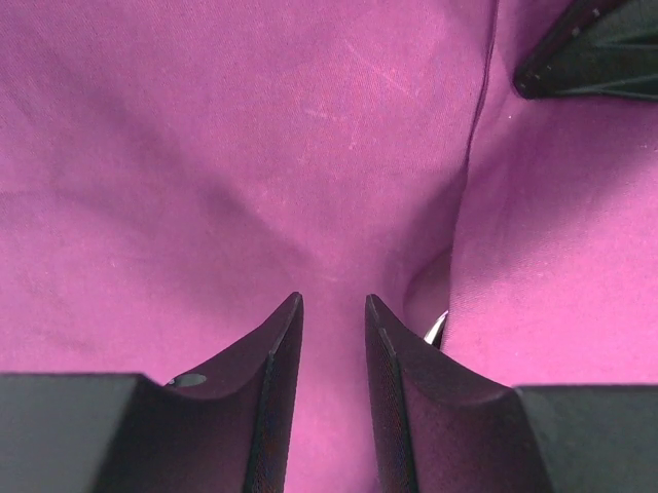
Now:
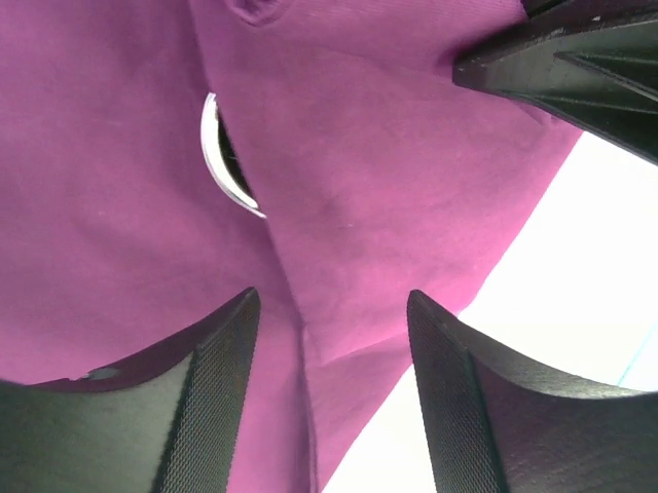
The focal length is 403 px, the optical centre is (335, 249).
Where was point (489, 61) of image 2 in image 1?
moved
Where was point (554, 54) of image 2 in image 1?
moved
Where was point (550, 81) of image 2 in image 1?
moved
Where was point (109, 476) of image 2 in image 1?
on the gripper
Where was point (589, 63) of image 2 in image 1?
moved
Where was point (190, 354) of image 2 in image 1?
on the gripper
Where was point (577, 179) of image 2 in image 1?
out of view
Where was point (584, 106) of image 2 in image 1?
moved
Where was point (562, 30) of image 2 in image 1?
moved
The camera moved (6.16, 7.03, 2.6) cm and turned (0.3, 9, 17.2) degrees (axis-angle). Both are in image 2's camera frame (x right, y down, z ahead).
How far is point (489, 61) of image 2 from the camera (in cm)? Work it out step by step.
In image 1: it moved, so can't triangulate
Depth: about 12.2 cm
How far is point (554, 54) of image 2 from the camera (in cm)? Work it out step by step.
In image 1: it moved, so can't triangulate
Depth: about 10.9 cm
